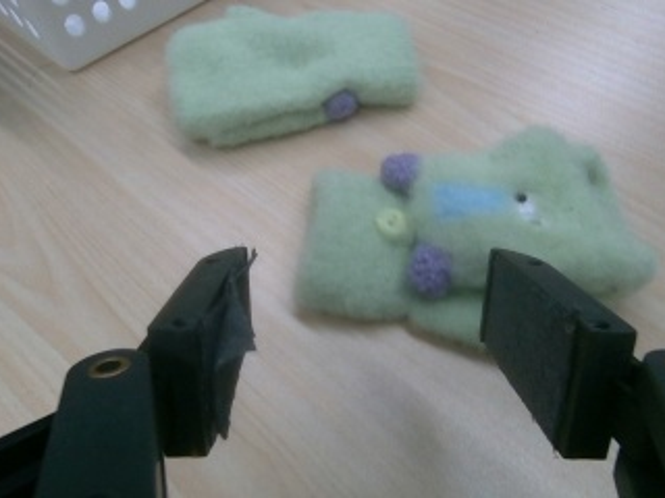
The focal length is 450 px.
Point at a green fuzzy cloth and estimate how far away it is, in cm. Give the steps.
Position in the image: (267, 69)
Edge pixels: (168, 90), (410, 39)
Span in the image = sqrt((410 - 168)^2 + (90 - 39)^2) = 247 px
True span: about 11.6 cm
Distance = focal length * true span / span in the image = 450 * 11.6 / 247 = 21.1 cm
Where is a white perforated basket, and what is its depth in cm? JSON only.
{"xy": [77, 30], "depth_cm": 21.6}
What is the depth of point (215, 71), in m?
0.197
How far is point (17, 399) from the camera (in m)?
0.143
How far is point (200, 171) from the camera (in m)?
0.193
